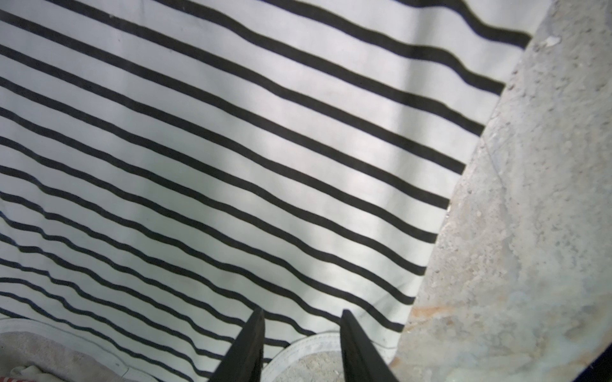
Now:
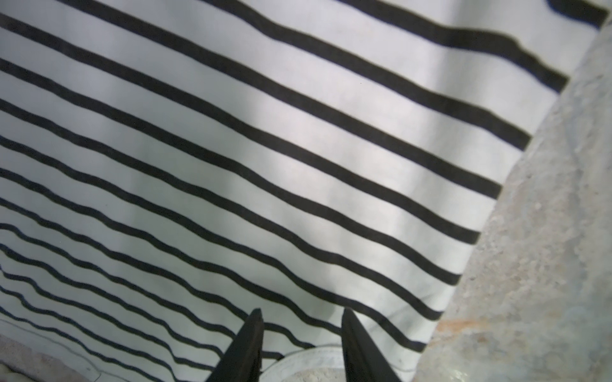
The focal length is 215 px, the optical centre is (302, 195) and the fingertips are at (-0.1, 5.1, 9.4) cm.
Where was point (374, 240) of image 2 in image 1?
[360, 242]
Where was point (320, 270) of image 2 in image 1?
[319, 267]
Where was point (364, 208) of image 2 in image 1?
[351, 218]
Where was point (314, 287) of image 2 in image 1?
[314, 281]
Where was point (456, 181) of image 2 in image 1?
[415, 197]
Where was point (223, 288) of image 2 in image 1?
[241, 286]
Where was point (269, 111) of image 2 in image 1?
[279, 147]
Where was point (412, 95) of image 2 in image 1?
[381, 136]
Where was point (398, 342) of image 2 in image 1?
[382, 324]
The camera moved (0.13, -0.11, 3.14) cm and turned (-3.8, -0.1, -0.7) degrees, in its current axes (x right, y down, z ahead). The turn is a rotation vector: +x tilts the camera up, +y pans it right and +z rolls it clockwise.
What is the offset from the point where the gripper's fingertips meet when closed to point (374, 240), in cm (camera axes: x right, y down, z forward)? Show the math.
In image 1: (360, 242)
Lens distortion: small
With the camera's turn undone = (360, 242) rotated by (3.8, 0.1, 0.7) degrees = (359, 228)
Shift in x = 359 − 374 = -15 px
Pixels from centre = 359 − 302 = 57 px
Depth = (focal length × move right − pixels from centre × move ahead) / shift = (215 × 0.13 − 57 × 3.14) / (-15) = (27.95 − 178.98) / (-15) = -151.03 / (-15) = 10.1 cm
Right of the camera = (x − centre x) × depth / focal length = (374 − 302) × 10.1 / 215 = 3.4 cm
Down from the camera = (y − centre y) × depth / focal length = (240 − 195) × 10.1 / 215 = 2.1 cm
From the fingertips = (right, down, depth) − fingertips = (3.4, 2.1, 10.1) − (-0.1, 5.1, 9.4) = (3.5, -3.0, 0.7) cm
Would the fingertips close on that exact spot? no
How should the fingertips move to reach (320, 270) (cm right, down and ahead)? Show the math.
In image 1: (319, 267)
Lens distortion: small, but non-square pixels can throw off triangulation
Depth ≈ 11.0 cm
Right of the camera ≈ 1.0 cm
Down from the camera ≈ 3.6 cm
From the fingertips = (right, down, depth) − fingertips = (1.0, 3.6, 11.0) − (-0.1, 5.1, 9.4) = (1.1, -1.5, 1.6) cm
Would the fingertips close on that exact spot? no
